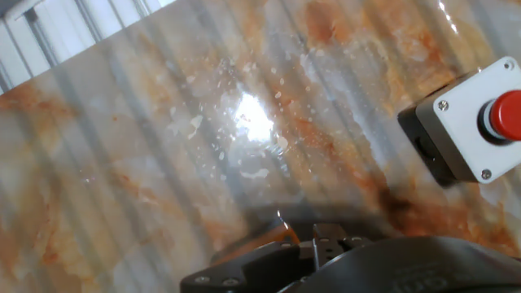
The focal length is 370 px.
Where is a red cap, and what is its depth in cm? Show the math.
Pixel: (505, 112)
Edge pixels: (505, 94), (505, 137)
Apparent size = 137 - 94 = 43 px
Actual size ≈ 2.8 cm
Distance = focal length × actual size / apparent size = 370 × 2.8 / 43 = 24.1 cm
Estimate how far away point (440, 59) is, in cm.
33.6
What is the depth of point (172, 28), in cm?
32.8
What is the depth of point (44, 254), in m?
0.314
